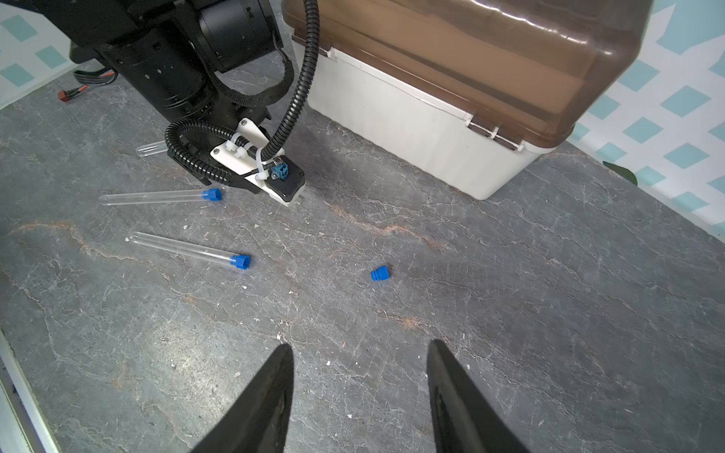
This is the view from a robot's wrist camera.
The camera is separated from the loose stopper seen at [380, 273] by 319 mm.
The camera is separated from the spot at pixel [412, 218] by 357 mm.
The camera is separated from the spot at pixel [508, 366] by 294 mm.
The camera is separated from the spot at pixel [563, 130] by 230 mm.
